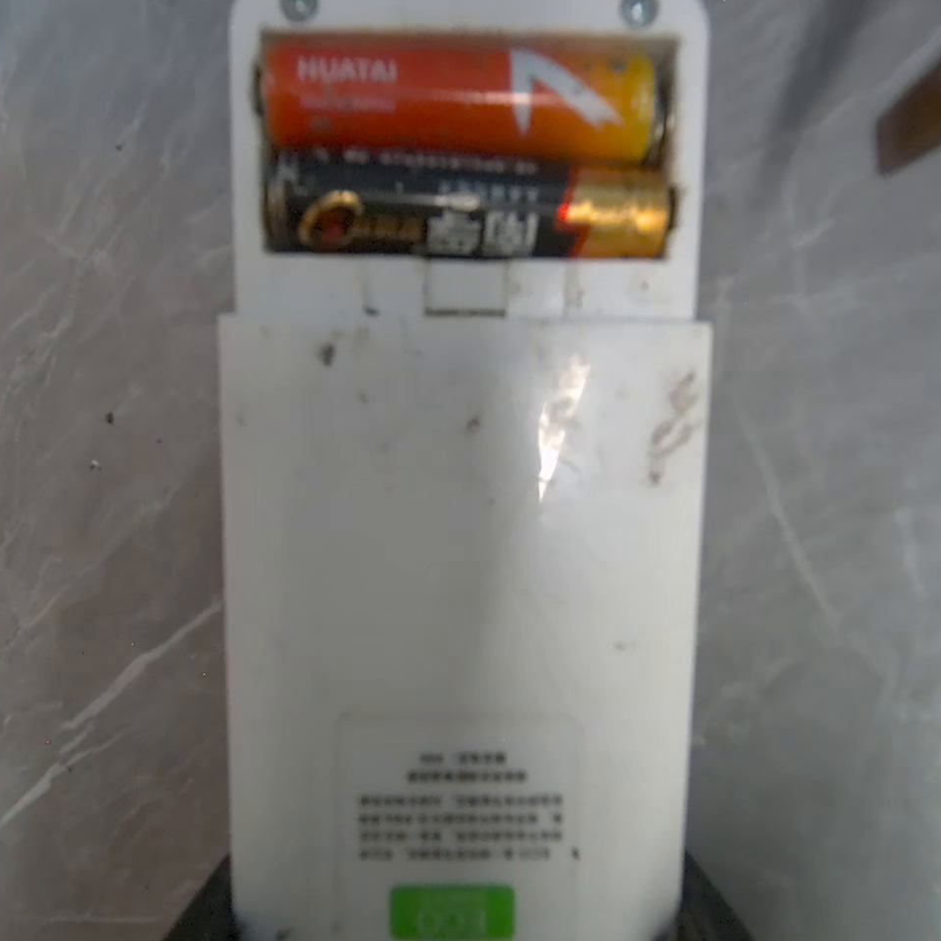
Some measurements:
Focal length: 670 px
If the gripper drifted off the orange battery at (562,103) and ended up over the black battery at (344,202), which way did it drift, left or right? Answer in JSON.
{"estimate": "left"}
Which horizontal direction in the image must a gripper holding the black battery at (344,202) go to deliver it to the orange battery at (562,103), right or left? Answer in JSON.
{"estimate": "right"}
